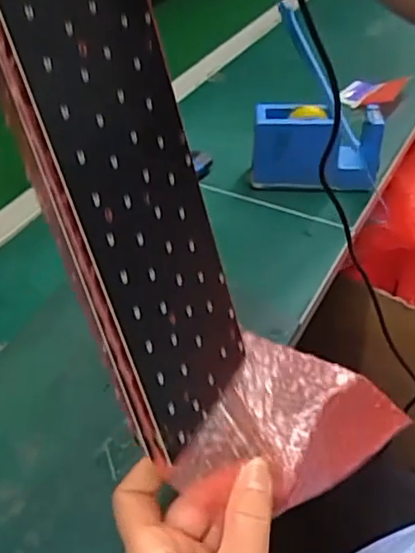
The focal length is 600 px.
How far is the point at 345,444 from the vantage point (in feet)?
1.205

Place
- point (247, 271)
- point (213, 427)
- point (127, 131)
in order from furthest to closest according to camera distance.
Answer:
point (247, 271), point (213, 427), point (127, 131)

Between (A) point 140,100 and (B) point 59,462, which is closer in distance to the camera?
(A) point 140,100

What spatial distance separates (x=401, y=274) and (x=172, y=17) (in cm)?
54.7

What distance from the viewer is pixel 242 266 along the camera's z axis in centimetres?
57.5

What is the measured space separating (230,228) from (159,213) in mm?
327

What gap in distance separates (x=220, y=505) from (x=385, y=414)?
0.116 meters

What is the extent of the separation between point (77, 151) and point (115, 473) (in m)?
0.246

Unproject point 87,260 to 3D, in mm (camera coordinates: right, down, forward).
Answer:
(-51, -7, 253)

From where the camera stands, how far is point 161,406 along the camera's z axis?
298 millimetres

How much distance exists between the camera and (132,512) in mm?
320

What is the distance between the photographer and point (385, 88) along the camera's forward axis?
799 mm

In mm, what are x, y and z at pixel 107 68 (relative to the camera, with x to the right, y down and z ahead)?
(-44, -91, 258)

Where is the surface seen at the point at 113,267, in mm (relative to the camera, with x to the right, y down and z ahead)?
(-42, -4, 262)

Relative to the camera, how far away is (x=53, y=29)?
229mm

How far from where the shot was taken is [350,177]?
2.127 ft

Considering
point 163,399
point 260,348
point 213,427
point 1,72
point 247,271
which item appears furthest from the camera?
point 247,271

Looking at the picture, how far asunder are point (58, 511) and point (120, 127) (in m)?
0.258

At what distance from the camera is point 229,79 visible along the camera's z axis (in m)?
0.876

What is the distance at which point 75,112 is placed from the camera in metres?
0.241

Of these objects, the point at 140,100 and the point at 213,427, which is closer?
the point at 140,100

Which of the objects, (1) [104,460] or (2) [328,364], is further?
(1) [104,460]
